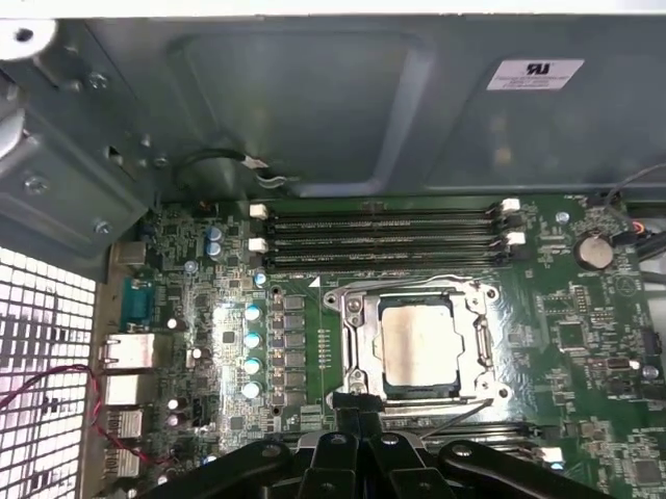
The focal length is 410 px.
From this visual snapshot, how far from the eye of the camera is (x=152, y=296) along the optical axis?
238 millimetres

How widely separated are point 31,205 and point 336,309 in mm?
152

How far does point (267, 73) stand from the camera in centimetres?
15.2

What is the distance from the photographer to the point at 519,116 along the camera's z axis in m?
0.181

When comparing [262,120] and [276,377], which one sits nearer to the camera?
[262,120]

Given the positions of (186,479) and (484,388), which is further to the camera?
(484,388)

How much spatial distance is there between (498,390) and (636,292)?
10.7 cm

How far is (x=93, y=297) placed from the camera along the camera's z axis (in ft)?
0.656

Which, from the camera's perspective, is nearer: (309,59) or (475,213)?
(309,59)

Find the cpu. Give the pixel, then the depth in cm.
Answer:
(419, 343), 22.9 cm

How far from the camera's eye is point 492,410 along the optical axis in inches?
8.97

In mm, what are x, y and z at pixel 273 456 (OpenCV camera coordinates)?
(-15, 51, 103)

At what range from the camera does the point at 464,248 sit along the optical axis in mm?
248

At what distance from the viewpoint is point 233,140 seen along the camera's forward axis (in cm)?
19.7

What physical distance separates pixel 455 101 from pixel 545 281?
0.450ft

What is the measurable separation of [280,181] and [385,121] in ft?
0.256

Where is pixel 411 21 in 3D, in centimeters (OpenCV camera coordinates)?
(2.5, -7.3, 12.7)

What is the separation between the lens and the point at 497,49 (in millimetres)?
140
